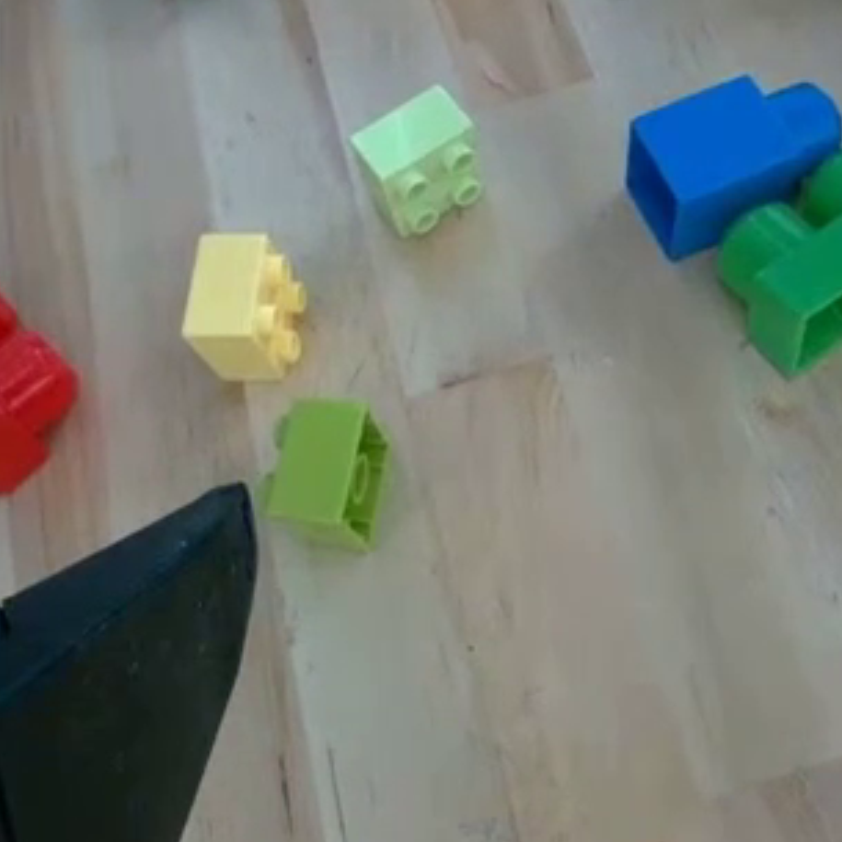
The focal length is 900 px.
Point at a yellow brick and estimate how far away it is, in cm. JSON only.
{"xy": [247, 294], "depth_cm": 24.4}
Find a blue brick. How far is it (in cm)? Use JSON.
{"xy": [727, 147], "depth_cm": 24.9}
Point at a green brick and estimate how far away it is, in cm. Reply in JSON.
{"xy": [824, 260], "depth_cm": 23.1}
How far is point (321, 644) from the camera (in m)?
0.236
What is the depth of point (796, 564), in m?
0.233
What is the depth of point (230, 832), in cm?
22.1
